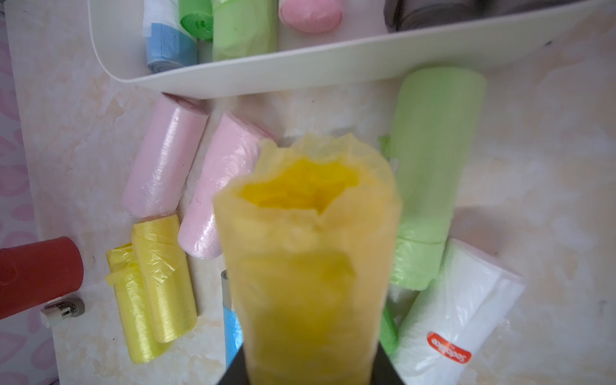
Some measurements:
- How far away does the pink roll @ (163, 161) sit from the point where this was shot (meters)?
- 0.219 meters
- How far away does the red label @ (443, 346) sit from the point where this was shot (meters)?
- 0.147 meters
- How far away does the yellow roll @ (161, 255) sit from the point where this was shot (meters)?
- 0.236 meters
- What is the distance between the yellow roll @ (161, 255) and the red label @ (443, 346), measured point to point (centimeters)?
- 26.9 centimeters
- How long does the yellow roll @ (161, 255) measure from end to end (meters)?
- 0.126 meters
